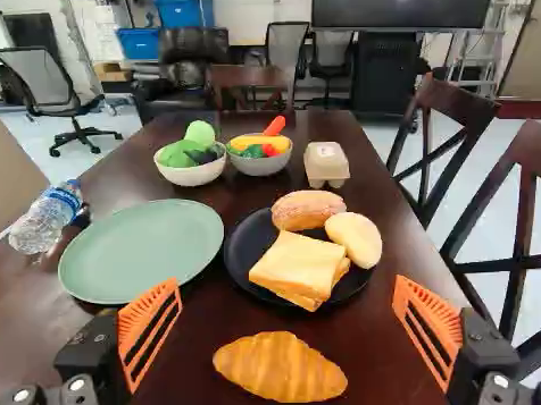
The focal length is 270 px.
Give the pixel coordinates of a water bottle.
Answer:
(48, 217)

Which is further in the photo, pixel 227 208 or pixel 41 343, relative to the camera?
pixel 227 208

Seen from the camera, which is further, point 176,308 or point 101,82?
point 101,82

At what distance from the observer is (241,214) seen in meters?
0.556

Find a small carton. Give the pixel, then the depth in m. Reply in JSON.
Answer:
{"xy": [326, 163], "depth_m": 0.598}

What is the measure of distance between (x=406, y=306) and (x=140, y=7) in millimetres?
4380

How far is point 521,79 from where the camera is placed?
3749 millimetres

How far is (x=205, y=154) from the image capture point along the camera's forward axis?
609mm

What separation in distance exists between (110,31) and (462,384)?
4012 mm

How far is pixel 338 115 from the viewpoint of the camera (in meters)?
1.093

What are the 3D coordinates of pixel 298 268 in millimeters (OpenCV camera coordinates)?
(38, 90, 362)

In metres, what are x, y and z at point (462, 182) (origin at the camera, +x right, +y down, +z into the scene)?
(1.462, -0.154, 1.987)

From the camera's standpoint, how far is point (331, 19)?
2.891m

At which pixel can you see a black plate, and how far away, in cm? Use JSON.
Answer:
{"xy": [341, 288], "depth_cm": 37.3}

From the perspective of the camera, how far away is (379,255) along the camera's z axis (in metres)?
0.390

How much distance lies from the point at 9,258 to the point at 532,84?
18.686ft

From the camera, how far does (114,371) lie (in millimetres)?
113

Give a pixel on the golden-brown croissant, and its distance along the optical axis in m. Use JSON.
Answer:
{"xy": [279, 369], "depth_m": 0.258}

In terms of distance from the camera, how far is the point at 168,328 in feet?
0.541

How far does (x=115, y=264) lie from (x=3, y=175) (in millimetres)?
573

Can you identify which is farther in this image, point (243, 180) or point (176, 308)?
point (243, 180)

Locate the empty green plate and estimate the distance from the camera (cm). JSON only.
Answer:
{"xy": [140, 251], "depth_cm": 46.0}
